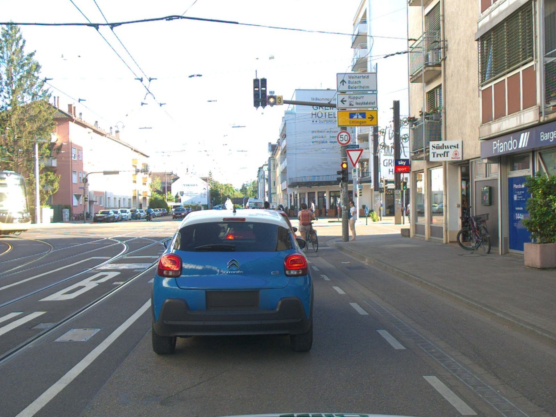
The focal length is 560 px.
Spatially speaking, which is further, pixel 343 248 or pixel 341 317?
pixel 343 248

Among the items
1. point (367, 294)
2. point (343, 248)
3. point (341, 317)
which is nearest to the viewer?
point (341, 317)

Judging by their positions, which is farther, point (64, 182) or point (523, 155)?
point (64, 182)

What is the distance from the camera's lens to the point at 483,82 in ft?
47.3

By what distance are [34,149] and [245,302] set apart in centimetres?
6053

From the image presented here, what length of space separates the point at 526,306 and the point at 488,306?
0.51 meters

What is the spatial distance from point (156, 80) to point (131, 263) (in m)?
6.07

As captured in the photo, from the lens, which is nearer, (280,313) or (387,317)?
(280,313)

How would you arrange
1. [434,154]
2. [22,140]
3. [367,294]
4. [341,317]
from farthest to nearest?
[22,140] > [434,154] > [367,294] > [341,317]

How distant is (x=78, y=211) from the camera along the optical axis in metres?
72.0

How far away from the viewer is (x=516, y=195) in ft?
46.6

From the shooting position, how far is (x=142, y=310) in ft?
28.1

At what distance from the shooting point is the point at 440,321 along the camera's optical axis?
752cm

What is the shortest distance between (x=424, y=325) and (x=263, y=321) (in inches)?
111

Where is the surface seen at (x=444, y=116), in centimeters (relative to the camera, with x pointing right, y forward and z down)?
(564, 1884, -298)

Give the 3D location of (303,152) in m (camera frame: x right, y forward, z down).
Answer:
(3.31, 73.93, -7.00)

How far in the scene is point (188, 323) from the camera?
557 cm

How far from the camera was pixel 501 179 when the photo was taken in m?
14.6

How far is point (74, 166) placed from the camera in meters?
70.5

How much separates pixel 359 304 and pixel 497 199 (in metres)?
8.09

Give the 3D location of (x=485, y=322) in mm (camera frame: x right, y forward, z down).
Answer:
(2723, 7307, 1430)

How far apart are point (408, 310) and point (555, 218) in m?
4.78

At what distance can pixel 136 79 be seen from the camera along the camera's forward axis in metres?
18.1
